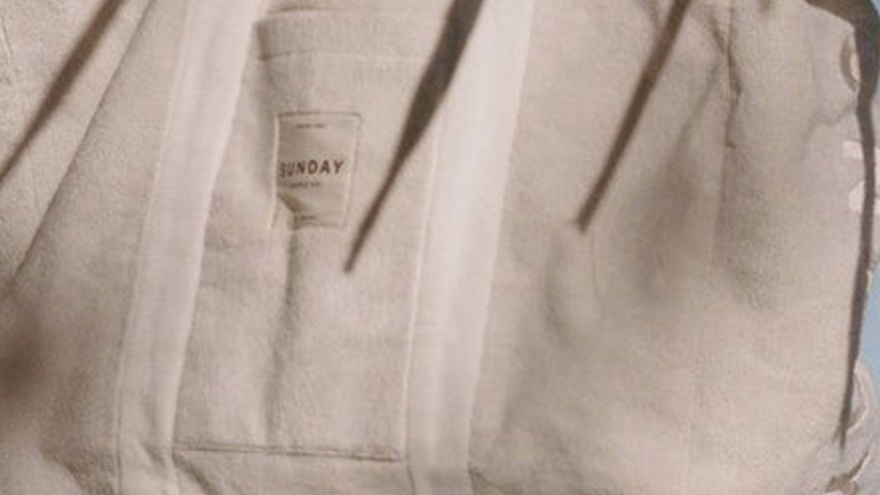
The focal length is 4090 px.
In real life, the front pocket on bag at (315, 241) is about 0.7 feet long.
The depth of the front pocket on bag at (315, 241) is 6.8 feet.
